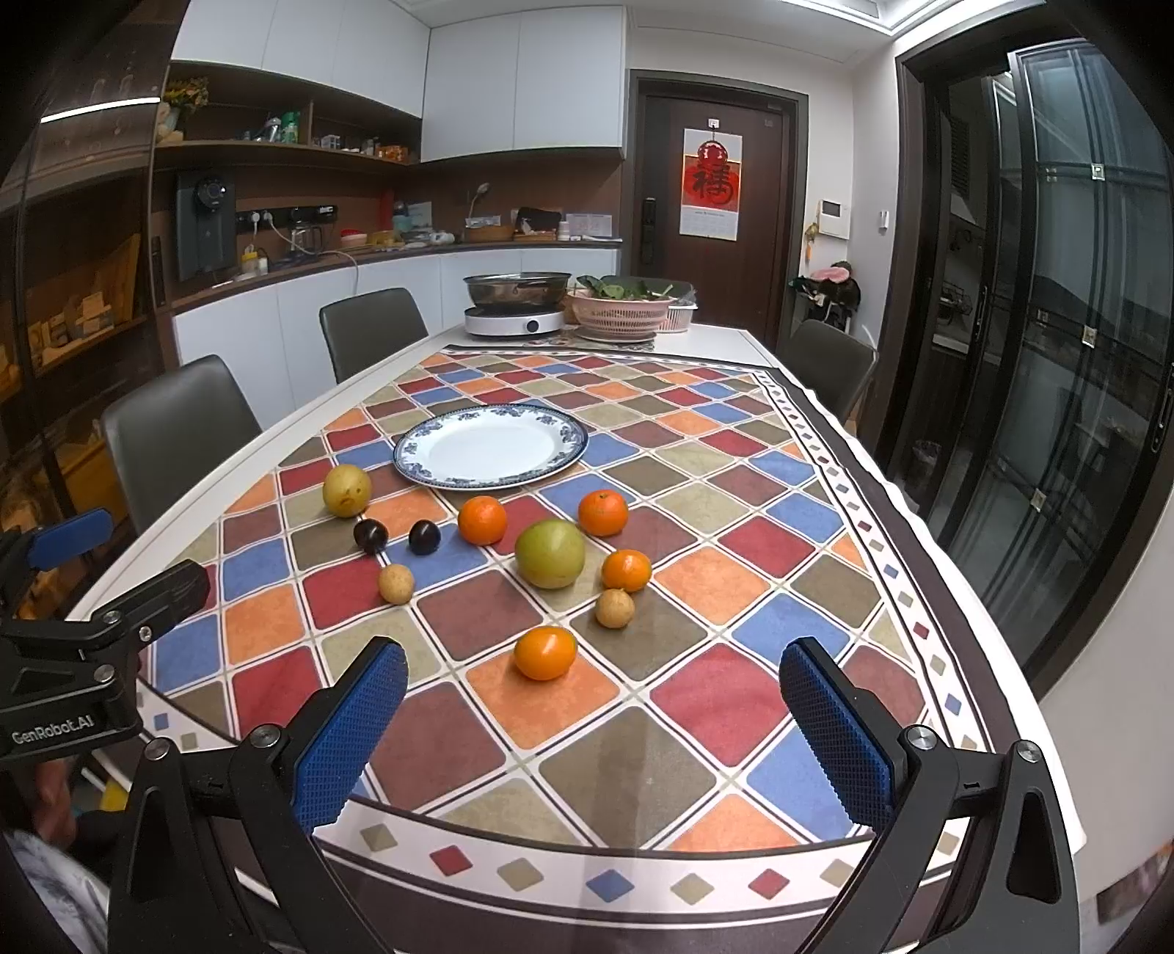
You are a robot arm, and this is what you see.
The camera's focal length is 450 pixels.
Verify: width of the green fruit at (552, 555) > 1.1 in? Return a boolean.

true

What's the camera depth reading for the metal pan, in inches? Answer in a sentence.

The distance between the camera and the metal pan comes out to 35.9 in.

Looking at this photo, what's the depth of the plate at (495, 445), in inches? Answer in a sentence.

In camera coordinates, the plate at (495, 445) has a depth of 19.7 in.

